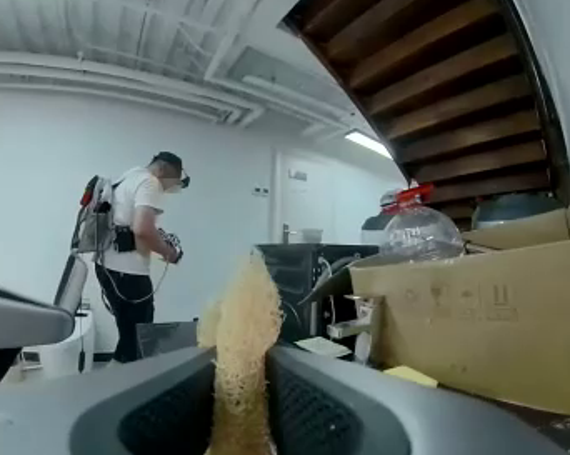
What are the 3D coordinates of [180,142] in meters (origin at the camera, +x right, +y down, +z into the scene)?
(-1.068, -0.895, 2.388)

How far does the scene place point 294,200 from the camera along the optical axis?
3225 mm

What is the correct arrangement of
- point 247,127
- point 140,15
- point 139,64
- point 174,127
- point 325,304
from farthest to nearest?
point 247,127 > point 174,127 > point 139,64 > point 140,15 > point 325,304

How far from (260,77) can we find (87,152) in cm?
177.0

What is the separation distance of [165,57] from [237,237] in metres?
1.981

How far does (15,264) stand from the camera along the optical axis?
4.575 feet

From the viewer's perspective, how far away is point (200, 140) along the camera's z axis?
8.277ft

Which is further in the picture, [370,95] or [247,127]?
[247,127]

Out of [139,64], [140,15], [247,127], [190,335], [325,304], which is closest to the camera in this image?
[190,335]

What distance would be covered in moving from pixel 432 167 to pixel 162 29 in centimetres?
259.1

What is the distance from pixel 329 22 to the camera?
1484mm

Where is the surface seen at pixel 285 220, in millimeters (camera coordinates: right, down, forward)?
(13, -83, 3129)

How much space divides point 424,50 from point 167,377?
198.1cm

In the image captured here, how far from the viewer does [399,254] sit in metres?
0.696

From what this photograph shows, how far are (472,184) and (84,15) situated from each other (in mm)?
3497

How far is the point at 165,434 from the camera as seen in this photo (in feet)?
0.205

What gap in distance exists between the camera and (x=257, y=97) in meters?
2.409

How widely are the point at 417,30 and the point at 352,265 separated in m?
1.653

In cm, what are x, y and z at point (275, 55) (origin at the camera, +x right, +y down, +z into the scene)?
(-3.9, -138.8, 180.3)

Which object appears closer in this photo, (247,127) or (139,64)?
(139,64)

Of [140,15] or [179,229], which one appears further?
[179,229]

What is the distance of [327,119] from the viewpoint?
9.153 feet

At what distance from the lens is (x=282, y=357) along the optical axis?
0.305 ft
